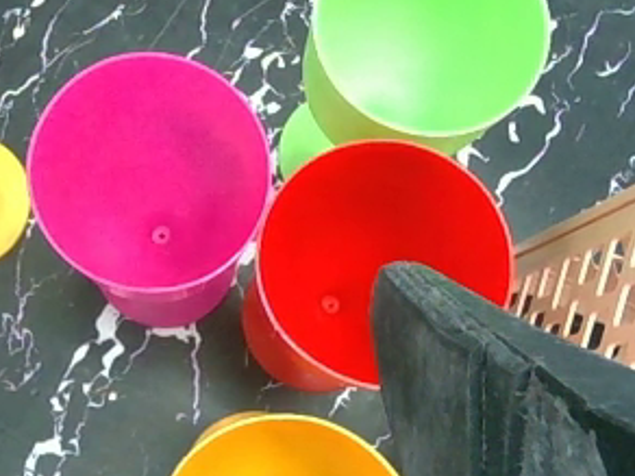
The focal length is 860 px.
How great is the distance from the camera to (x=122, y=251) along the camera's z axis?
36.5 cm

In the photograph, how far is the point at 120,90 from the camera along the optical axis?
0.30 m

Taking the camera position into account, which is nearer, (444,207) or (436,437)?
(436,437)

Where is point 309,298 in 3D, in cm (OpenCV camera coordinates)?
(-0.4, 2.7, 38.8)

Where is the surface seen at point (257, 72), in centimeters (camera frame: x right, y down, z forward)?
(-3.3, -9.0, 46.5)

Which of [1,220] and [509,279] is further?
[1,220]

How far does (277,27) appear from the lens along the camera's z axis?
1.548 feet

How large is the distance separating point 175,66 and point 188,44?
0.18m

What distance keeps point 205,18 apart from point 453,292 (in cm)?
37.0

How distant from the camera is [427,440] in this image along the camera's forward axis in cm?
12.8

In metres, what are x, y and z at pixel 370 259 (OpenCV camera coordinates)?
(0.021, 0.009, 0.369)

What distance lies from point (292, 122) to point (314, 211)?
0.14m

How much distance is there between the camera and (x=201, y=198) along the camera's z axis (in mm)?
364

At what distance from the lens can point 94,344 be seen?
16.78 inches

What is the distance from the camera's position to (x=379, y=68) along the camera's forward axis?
356 millimetres

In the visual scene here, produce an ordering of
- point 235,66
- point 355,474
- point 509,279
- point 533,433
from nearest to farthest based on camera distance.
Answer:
point 533,433 → point 509,279 → point 355,474 → point 235,66

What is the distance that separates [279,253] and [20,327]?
0.17 m

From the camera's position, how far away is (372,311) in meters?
0.16

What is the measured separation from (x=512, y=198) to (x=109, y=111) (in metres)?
0.24

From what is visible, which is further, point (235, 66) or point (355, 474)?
point (235, 66)

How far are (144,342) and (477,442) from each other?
338 millimetres

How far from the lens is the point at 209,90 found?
0.981 ft

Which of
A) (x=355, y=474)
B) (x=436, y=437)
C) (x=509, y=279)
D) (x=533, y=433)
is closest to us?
(x=533, y=433)
